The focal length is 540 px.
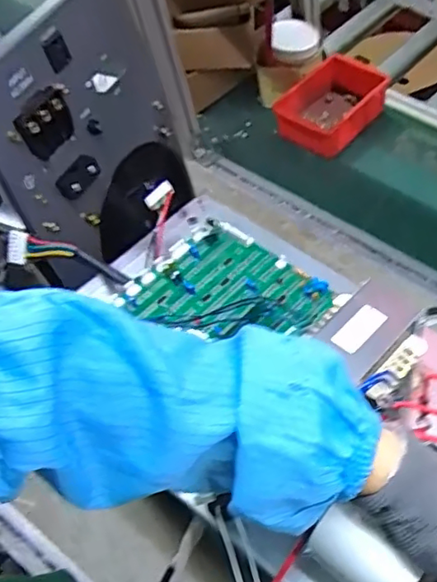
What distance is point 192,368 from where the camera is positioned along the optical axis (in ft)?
0.940

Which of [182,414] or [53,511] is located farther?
[53,511]

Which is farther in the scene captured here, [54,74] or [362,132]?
[362,132]

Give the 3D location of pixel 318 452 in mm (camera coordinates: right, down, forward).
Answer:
(50, 82, 263)

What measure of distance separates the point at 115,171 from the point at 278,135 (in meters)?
0.423

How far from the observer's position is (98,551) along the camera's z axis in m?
0.658

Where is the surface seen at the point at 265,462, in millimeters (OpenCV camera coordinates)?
(23, 87, 264)

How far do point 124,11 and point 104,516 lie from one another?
0.572 metres

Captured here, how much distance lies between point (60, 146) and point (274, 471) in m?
0.481

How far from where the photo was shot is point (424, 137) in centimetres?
99.7

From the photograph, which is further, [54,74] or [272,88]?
[272,88]

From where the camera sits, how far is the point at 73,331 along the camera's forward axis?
27.8 centimetres

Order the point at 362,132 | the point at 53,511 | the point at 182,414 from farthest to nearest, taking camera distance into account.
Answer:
the point at 362,132 > the point at 53,511 > the point at 182,414

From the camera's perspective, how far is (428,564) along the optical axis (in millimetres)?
259

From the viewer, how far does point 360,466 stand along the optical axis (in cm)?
27.5

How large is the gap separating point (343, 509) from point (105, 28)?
0.566 metres

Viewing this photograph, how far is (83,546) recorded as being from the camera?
2.204 ft

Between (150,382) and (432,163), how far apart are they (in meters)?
0.854

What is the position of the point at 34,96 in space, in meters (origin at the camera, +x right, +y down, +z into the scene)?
(-0.160, -0.167, 0.619)

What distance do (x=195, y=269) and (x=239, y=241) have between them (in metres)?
0.052

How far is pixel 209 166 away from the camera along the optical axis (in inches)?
41.56

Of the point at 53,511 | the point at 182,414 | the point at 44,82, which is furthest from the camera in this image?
the point at 53,511

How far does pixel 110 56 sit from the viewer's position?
0.702 meters
